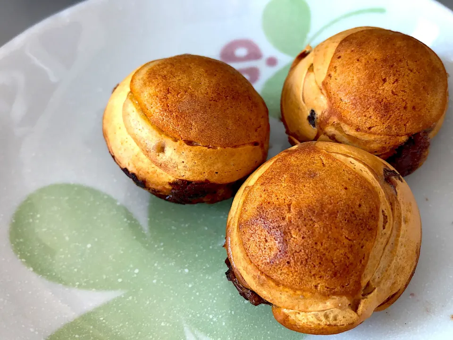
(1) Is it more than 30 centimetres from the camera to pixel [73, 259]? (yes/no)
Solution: no
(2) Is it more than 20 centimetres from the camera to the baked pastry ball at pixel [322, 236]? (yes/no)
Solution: no
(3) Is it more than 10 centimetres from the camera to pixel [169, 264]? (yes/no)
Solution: yes
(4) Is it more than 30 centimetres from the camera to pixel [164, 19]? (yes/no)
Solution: no
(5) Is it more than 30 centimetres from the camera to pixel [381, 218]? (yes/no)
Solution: no
